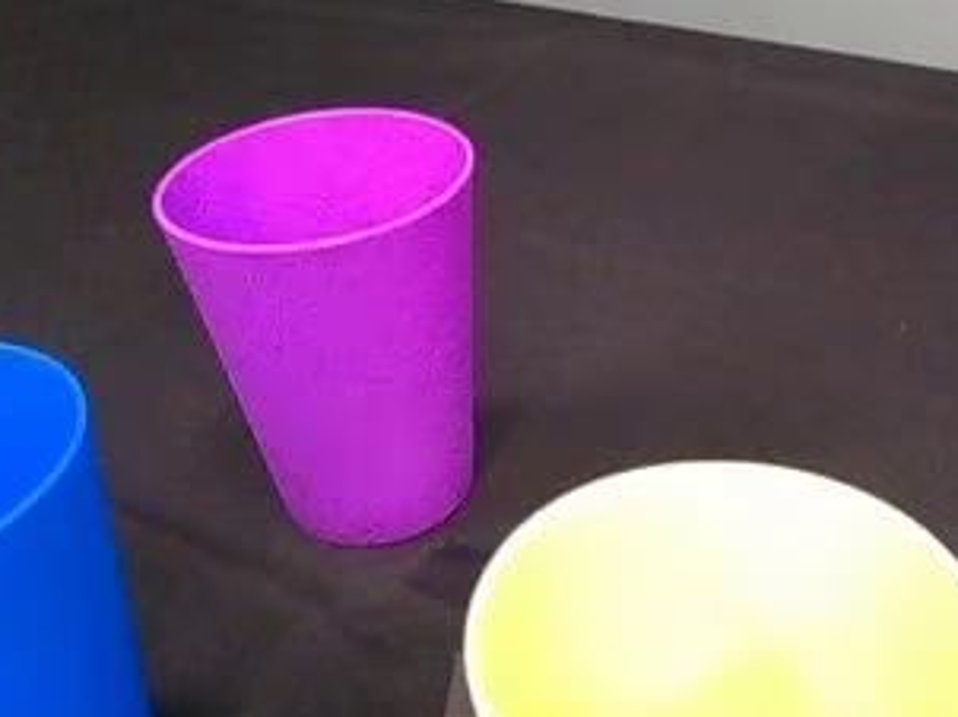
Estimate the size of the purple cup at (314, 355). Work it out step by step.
Actual span ≈ 9.3 cm
Endpoints: (314, 112), (314, 531)
Span in the image = 531 - 112 = 419 px
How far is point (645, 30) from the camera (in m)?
0.54
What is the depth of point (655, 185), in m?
0.42
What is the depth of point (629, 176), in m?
0.43
